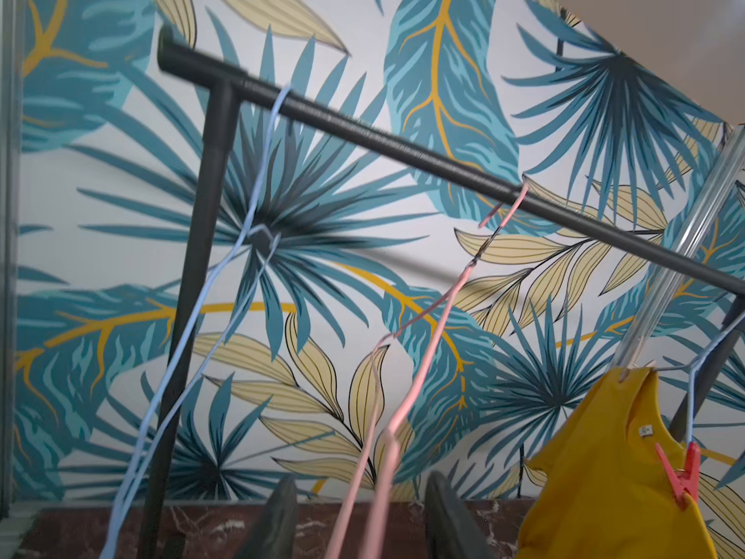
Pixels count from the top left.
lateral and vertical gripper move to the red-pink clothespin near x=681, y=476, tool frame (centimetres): right 30, down 19
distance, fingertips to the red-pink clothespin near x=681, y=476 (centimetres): 39
